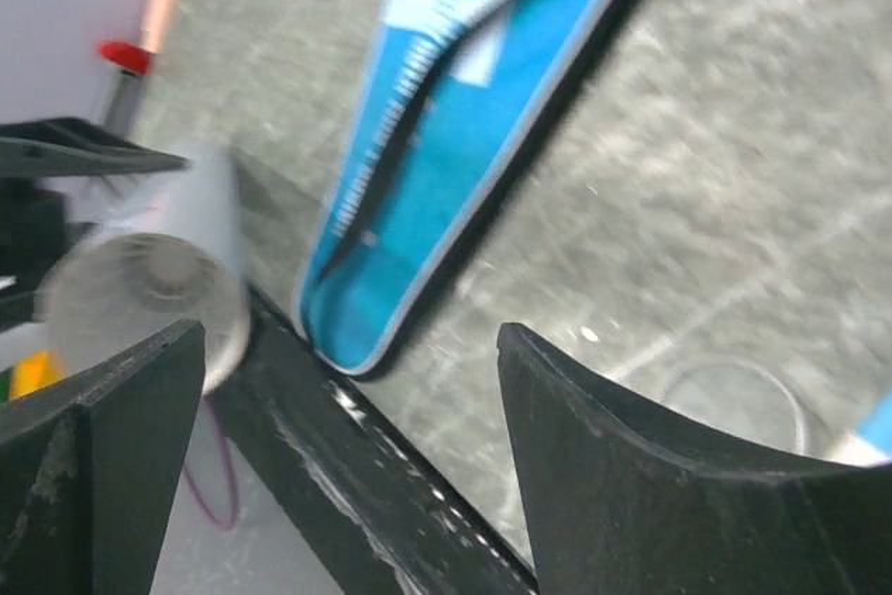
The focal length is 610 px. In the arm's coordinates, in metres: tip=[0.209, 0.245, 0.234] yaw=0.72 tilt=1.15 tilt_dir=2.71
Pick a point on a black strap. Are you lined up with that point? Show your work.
Black strap: at (388, 165)
Spot straight below the gripper: (658, 327)
Offset right in the image ≈ -0.167 m
Offset up in the image ≈ 0.110 m
Image right, in the arm's axes = (cos(yaw), sin(yaw)) = (cos(0.72), sin(0.72)) = (0.752, 0.659)
Image up, in the arm's axes = (-sin(yaw), cos(yaw)) = (-0.659, 0.752)
Move = offset right × image right + offset up × image up = -0.167 × (0.752, 0.659) + 0.110 × (-0.659, 0.752) = (-0.198, -0.027) m
Goal = tip + move = (0.209, 0.245) + (-0.198, -0.027) = (0.011, 0.218) m
Distance to move = √((-0.198)² + (-0.027)²) = 0.200 m
Lined up (within 0.02 m)? 0.200 ≥ 0.02, so no
